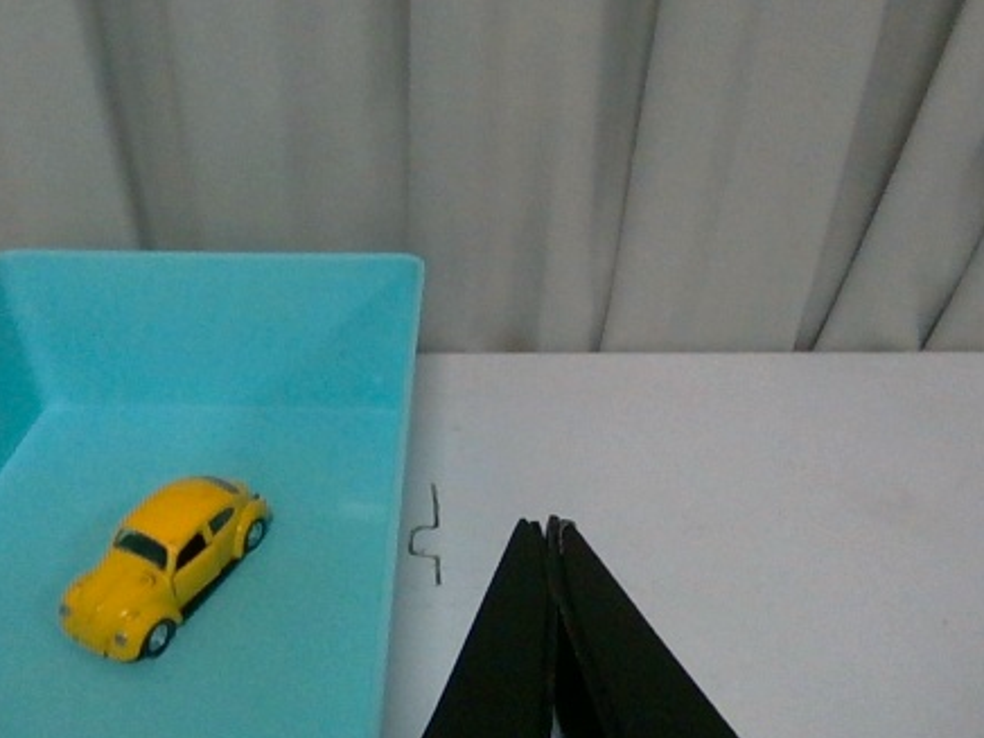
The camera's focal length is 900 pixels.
Q1. Is it false that the yellow toy car sits left of the photo's centre?
A1. no

Q2. To drop the yellow toy car out of the shot soonest, which way should the camera pan, right or left?
A2. right

